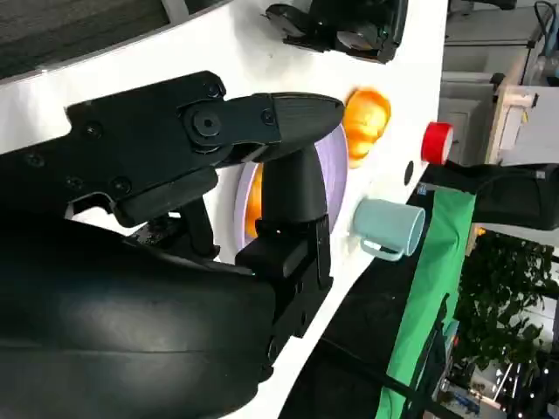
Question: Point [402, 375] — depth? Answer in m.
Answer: 0.832 m.

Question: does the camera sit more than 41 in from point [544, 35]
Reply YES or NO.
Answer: YES.

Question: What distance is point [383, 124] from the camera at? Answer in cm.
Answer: 44.4 cm.

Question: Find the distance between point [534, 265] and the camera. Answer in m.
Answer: 3.872 m.

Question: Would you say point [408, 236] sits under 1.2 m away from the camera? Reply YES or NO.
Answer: YES.

